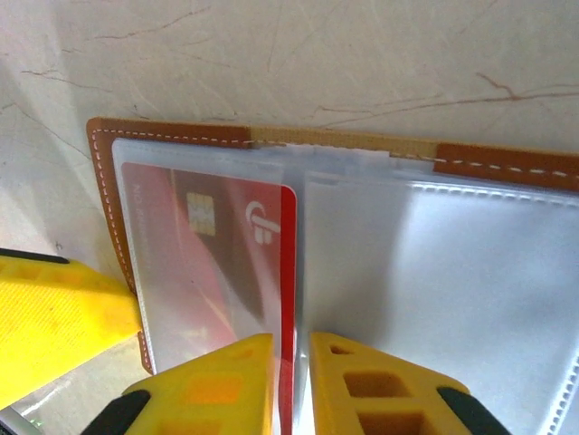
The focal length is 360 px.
**Question:** If x were measured rightward from the left edge, which of the wallet and the image centre would have the higher x, the object or the centre?
**Answer:** the object

**Question:** Suppose someone exchanges the positions of the red credit card at [213, 236] and the wallet; where would the red credit card at [213, 236] sit relative to the wallet in the photo, left or right?
**Answer:** right

